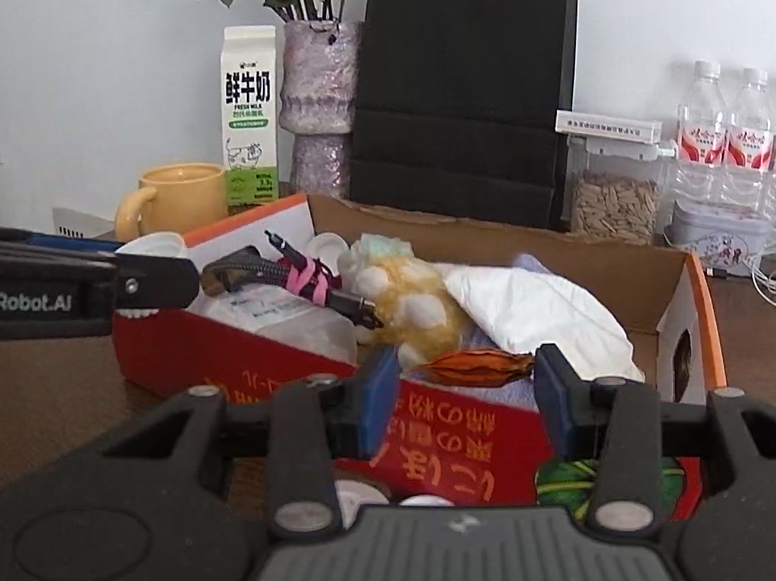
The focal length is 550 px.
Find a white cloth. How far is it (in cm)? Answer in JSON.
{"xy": [524, 309], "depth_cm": 27.5}
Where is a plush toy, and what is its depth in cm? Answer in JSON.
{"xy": [418, 312], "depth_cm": 28.5}
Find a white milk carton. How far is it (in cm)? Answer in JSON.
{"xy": [247, 55], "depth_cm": 62.3}
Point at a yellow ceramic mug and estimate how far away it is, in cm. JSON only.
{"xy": [182, 197], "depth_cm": 47.0}
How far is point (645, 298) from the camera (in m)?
0.393
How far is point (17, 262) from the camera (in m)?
0.086
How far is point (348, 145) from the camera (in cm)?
69.9
